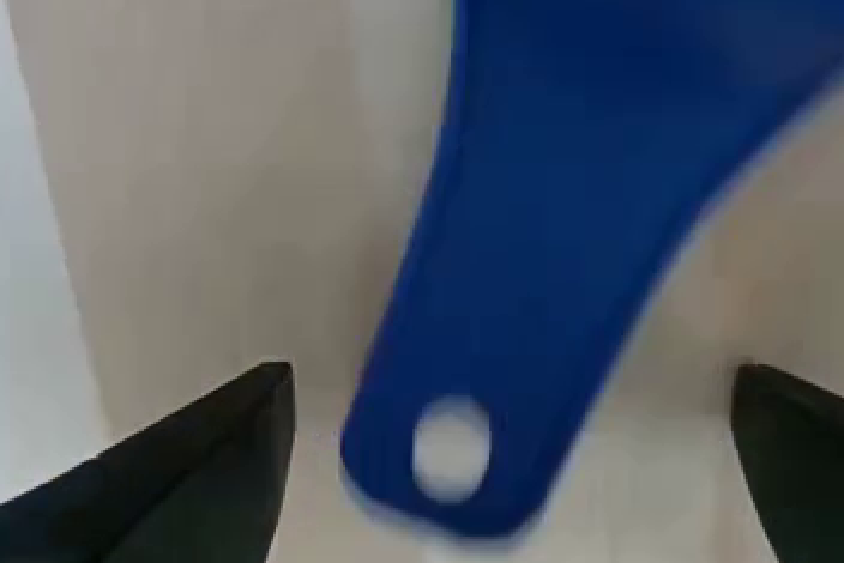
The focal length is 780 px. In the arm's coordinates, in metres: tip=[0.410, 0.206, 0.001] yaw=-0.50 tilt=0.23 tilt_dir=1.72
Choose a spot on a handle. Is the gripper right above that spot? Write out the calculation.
Handle: pixel (468, 382)
Spot straight below the gripper: (511, 380)
Gap right in the picture: about -0.006 m
Gap up in the picture: about -0.001 m
Picture right, in the arm's axes = (cos(yaw), sin(yaw)) = (cos(-0.50), sin(-0.50)) = (0.878, -0.479)
Picture up, in the arm's axes = (-sin(yaw), cos(yaw)) = (0.479, 0.878)
Move = gap right * picture right + gap up * picture up = -0.006 * (0.878, -0.479) + (-0.001) * (0.479, 0.878) = (-0.006, 0.002) m
Goal = tip + move = (0.410, 0.206) + (-0.006, 0.002) = (0.404, 0.208) m
Length of the move = sqrt((-0.006)^2 + 0.002^2) = 0.006 m
Lined up (within 0.02 m)? 0.006 < 0.02, so yes
